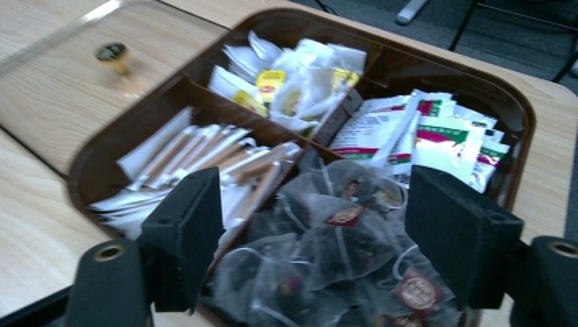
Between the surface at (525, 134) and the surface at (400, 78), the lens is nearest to the surface at (525, 134).
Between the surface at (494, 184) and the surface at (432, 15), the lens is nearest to the surface at (494, 184).
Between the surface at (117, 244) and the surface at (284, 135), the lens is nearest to the surface at (117, 244).
